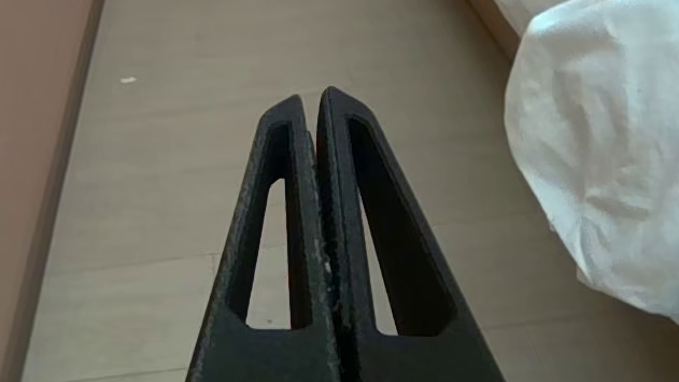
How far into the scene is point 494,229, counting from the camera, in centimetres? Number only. 108
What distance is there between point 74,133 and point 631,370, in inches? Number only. 40
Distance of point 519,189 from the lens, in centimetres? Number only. 113
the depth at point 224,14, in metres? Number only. 1.61
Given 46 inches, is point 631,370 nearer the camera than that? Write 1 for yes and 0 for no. 1
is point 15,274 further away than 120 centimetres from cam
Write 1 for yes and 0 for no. 0
